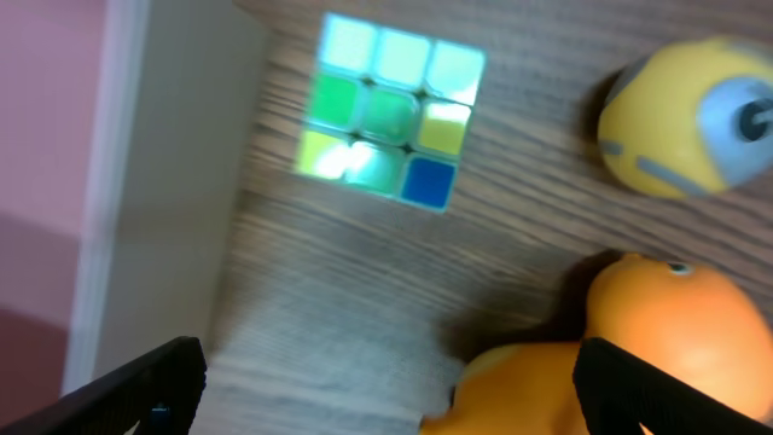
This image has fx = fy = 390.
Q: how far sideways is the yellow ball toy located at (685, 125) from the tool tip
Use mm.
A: right by 99 mm
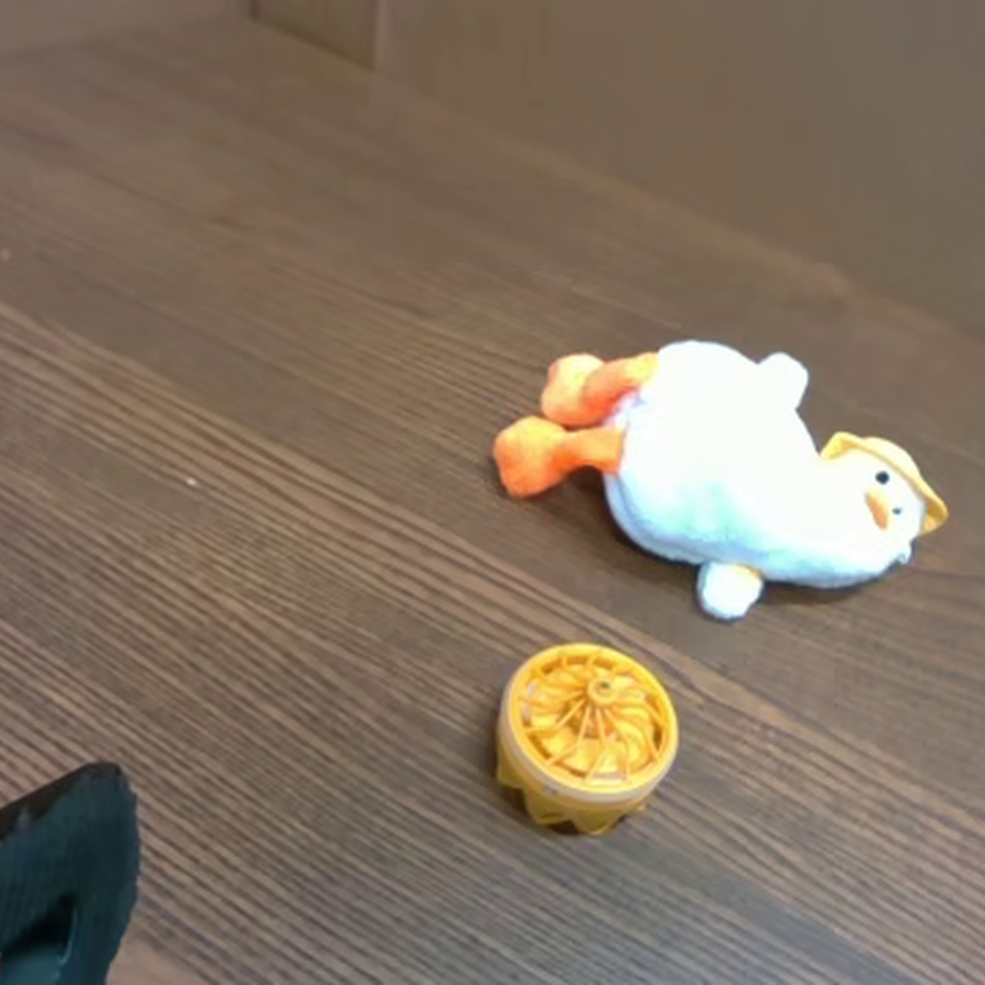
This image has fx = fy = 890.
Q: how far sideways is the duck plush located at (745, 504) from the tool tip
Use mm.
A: right by 59 mm
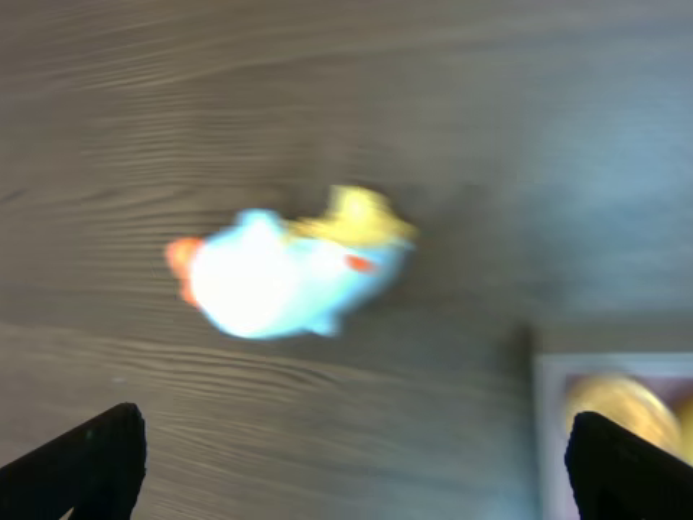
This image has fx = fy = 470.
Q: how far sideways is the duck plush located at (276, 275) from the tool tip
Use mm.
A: left by 48 mm
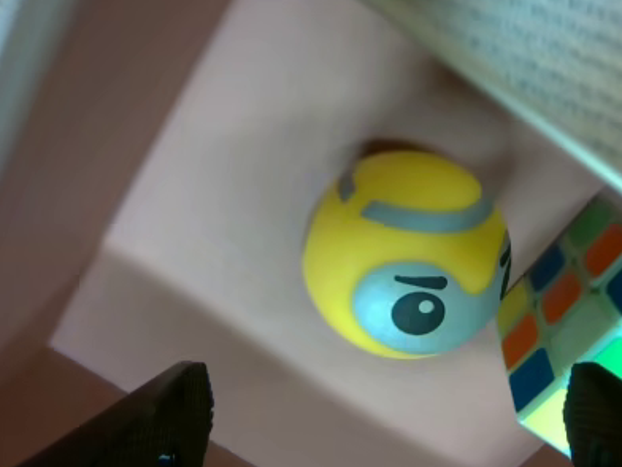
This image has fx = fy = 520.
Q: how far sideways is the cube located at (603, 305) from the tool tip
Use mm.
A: right by 58 mm
